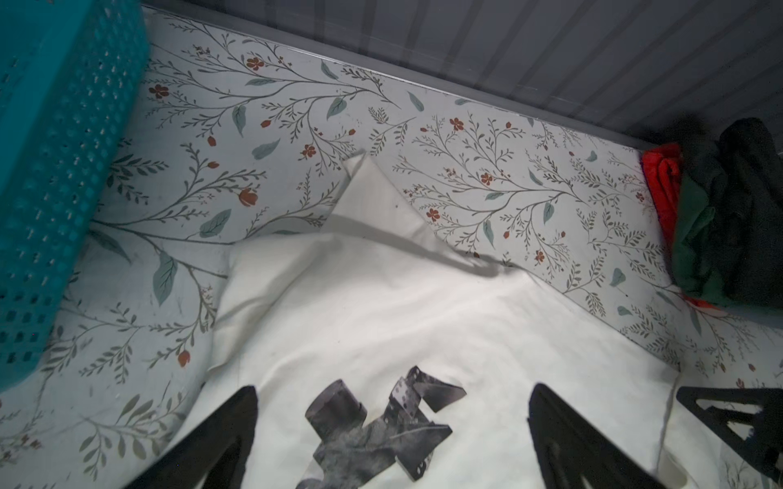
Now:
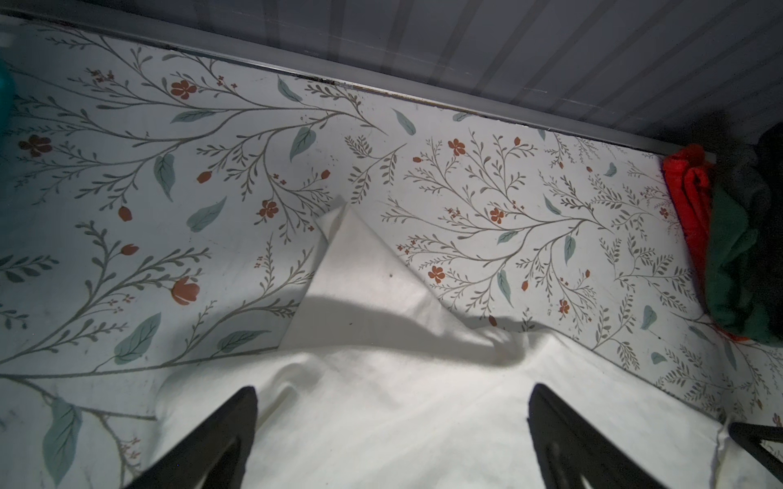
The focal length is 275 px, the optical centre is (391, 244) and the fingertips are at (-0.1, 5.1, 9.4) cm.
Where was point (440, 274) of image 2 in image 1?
[436, 215]
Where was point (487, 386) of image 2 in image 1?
[468, 296]
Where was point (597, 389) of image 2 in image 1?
[564, 323]
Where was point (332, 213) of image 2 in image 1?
[354, 159]
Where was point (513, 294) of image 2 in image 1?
[495, 239]
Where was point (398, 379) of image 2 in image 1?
[396, 267]
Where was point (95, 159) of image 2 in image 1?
[194, 103]
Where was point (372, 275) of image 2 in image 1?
[382, 205]
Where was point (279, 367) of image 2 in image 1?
[313, 244]
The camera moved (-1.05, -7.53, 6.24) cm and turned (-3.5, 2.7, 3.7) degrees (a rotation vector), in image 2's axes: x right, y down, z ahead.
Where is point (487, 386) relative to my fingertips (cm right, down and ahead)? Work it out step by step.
Same point in image 1: (468, 296)
Lens distortion: small
Corrected for the turn = (468, 296) rotated by (3.5, -2.7, -3.7) degrees = (456, 274)
Disparity in y = 274 - 386 = -112 px
Pixels from centre = 274 - 244 = 30 px
Depth = (focal length * move down - pixels from centre * move ahead) / disparity = (275 * (-7.53) - 30 * 6.24) / (-112) = (-2070.75 - 187.2) / (-112) = -2257.95 / (-112) = 20.2 cm
Right of the camera: about 7.1 cm
Down from the camera: about 9.7 cm
From the fingertips = (right, down, depth) - fingertips = (7.1, 9.7, 20.2) - (-0.1, 5.1, 9.4) = (7.2, 4.6, 10.8) cm
Is that point where the fingertips would close? no
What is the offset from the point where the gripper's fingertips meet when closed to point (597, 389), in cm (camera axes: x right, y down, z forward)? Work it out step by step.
Same point in image 1: (564, 323)
Lens distortion: small
Corrected for the turn = (564, 323) rotated by (3.5, -2.7, -3.7) degrees = (548, 293)
Disparity in y = 293 - 389 = -96 px
Pixels from centre = 293 - 244 = 49 px
Depth = (focal length * move down - pixels from centre * move ahead) / disparity = (275 * (-7.53) - 49 * 6.24) / (-96) = (-2070.75 - 305.76) / (-96) = -2376.51 / (-96) = 24.8 cm
Right of the camera: about 18.6 cm
Down from the camera: about 12.2 cm
From the fingertips = (right, down, depth) - fingertips = (18.6, 12.2, 24.8) - (-0.1, 5.1, 9.4) = (18.7, 7.1, 15.4) cm
Is that point where the fingertips would close? no
